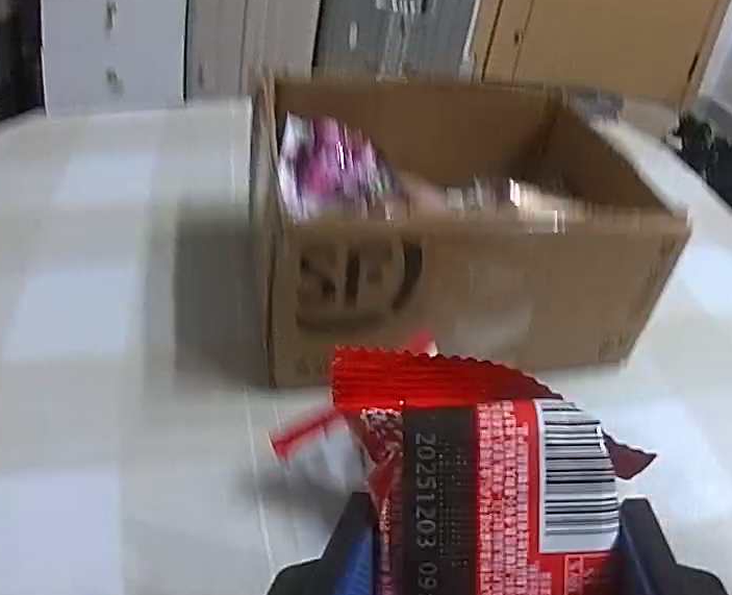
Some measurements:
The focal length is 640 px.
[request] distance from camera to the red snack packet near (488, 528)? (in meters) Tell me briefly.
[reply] 0.101 metres, roughly.
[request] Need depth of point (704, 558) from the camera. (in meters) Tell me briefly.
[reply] Estimated at 0.283 metres.
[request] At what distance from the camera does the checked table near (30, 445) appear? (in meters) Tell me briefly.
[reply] Maybe 0.302 metres.
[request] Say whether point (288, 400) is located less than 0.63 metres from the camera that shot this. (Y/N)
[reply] Y
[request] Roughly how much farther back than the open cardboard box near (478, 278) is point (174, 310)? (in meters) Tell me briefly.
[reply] Roughly 0.060 metres.
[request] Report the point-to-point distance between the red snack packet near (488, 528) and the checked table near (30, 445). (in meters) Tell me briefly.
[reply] Around 0.287 metres.
